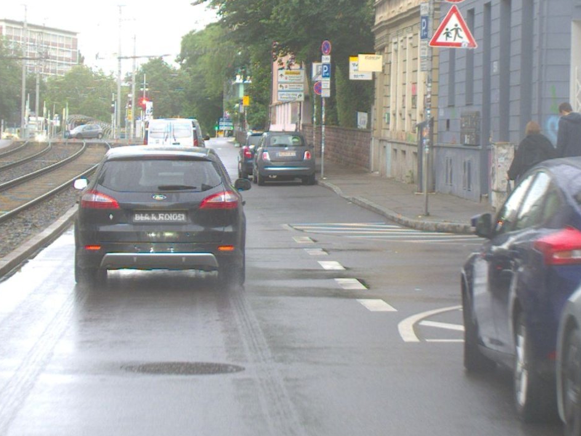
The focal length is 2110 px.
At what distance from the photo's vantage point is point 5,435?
37.4 feet

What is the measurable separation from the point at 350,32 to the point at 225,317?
48727mm

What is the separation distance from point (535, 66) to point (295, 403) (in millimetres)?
25157

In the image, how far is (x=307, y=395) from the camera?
44.1 feet

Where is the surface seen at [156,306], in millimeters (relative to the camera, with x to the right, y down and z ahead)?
(-1330, 871, 20908)

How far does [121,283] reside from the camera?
22906 millimetres

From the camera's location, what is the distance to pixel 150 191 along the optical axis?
2105cm

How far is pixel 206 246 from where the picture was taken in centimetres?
2110

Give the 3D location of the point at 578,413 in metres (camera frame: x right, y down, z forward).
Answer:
(1.37, 0.92, 10.14)

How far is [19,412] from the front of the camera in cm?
1201

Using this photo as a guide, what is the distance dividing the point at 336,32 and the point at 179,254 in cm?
4680

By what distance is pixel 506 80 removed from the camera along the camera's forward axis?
137 ft

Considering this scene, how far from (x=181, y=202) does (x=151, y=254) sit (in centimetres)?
60

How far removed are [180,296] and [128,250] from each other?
0.73m

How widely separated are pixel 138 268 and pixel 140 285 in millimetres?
173

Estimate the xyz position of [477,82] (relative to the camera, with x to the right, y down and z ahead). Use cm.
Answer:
(399, -289, 4522)

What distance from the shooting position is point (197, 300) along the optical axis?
21.1 metres

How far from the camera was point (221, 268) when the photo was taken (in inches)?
831
